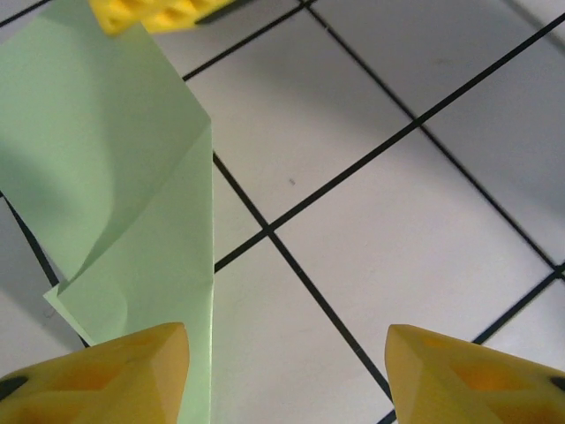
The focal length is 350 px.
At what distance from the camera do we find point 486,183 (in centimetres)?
17.9

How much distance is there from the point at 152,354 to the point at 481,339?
150 millimetres

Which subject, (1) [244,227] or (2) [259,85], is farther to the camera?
(2) [259,85]

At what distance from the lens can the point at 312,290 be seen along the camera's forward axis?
0.546 feet

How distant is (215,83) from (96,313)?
13.5cm

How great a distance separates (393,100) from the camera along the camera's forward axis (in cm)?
19.2

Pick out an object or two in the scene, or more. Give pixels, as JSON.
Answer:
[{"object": "paper", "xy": [116, 159]}]

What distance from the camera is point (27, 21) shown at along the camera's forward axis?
8.31 inches

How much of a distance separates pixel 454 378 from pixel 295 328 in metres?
0.10

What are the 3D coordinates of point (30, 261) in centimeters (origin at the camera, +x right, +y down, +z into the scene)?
(-12.5, 2.3, 17.3)

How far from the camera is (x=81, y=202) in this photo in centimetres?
17.2

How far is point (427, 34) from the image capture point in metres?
0.20

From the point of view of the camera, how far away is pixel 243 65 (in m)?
0.20

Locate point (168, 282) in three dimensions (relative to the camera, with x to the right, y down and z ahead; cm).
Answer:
(-5.4, 3.3, 16.6)

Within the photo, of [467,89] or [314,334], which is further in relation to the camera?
[467,89]

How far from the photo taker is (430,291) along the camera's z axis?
0.542 feet

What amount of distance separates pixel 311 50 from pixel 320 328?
15.3cm
